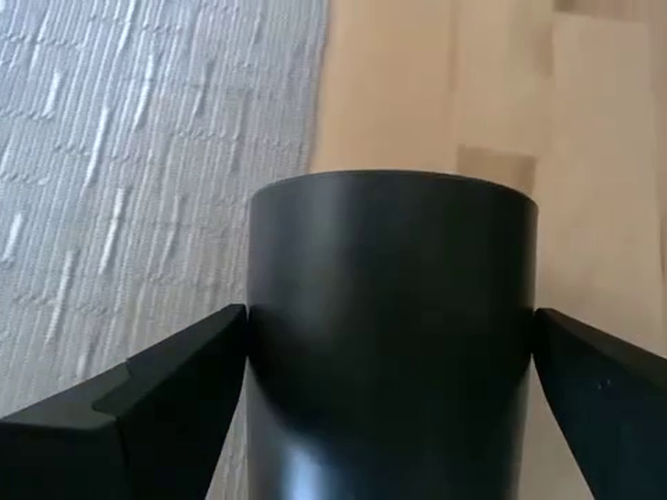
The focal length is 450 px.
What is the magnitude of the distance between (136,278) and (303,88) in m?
0.097

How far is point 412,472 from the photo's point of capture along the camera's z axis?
3.37 inches

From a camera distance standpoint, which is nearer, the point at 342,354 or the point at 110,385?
the point at 110,385

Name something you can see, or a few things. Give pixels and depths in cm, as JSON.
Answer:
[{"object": "black cup", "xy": [389, 349], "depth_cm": 8.6}]

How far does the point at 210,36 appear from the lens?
18.2cm

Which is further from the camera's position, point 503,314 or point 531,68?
point 531,68

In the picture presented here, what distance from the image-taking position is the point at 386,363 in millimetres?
86

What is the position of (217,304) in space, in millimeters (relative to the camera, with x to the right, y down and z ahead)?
(-42, 20, 167)

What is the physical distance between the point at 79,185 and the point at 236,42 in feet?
0.268

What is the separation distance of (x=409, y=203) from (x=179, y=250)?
0.109 m

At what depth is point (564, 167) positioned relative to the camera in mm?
182

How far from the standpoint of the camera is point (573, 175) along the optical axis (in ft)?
0.596

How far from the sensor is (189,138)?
176 millimetres

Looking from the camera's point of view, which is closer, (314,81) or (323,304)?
(323,304)

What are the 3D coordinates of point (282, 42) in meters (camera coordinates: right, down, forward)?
(-0.020, -0.084, 0.183)

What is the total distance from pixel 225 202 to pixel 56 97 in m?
0.075

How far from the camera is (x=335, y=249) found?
8.9 centimetres

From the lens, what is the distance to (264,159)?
0.176 meters
